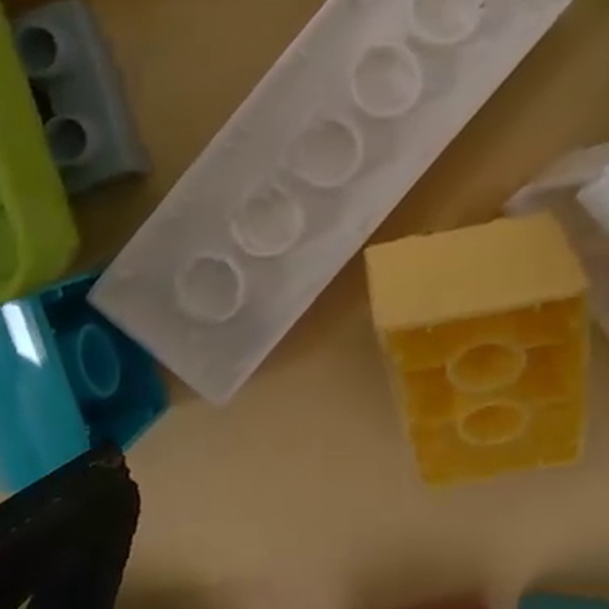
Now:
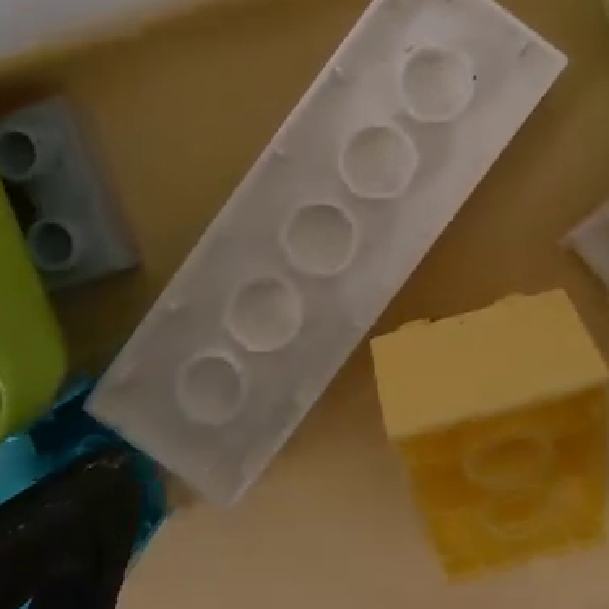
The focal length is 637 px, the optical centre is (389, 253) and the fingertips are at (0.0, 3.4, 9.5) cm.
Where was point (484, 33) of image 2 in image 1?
out of view
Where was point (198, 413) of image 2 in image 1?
[196, 311]
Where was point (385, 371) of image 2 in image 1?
[379, 274]
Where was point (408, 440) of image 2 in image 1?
[397, 335]
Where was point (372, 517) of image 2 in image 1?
[355, 427]
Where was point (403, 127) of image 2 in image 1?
[411, 49]
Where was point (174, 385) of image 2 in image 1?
[174, 284]
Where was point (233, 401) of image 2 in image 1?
[230, 302]
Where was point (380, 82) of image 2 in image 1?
[393, 3]
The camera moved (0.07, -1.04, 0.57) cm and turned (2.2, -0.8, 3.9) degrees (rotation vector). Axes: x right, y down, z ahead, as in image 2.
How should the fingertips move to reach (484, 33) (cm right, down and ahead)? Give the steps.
Match in image 1: out of view, so can't triangulate
Depth by eye ≈ 10.6 cm
Right of the camera = (x - centre x) * depth / focal length = (484 - 389) * 10.6 / 637 = 1.6 cm
Down from the camera = (y - centre y) * depth / focal length = (33 - 253) * 10.6 / 637 = -3.7 cm
From the fingertips = (right, down, depth) - fingertips = (1.6, -3.7, 10.6) - (0.0, 3.4, 9.5) = (1.6, -7.1, 1.1) cm
Is that point where the fingertips would close? no
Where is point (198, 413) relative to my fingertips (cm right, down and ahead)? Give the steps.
Match in image 1: (196, 311)
Lens distortion: small
Without the rotation = (196, 311) rotated by (-2.2, 0.8, -3.9) degrees = (210, 348)
Parallax in y = 348 - 413 = -65 px
Pixels from centre = 348 - 253 = 95 px
Depth = (focal length * move down - pixels from centre * move ahead) / parallax = (637 * (-1.04) - 95 * 0.57) / (-65) = (-662.48 - 54.15) / (-65) = -716.63 / (-65) = 11.0 cm
Right of the camera = (x - centre x) * depth / focal length = (198 - 389) * 11.0 / 637 = -3.3 cm
Down from the camera = (y - centre y) * depth / focal length = (413 - 253) * 11.0 / 637 = 2.8 cm
From the fingertips = (right, down, depth) - fingertips = (-3.3, 2.8, 11.0) - (0.0, 3.4, 9.5) = (-3.3, -0.6, 1.5) cm
Is that point where the fingertips would close? no
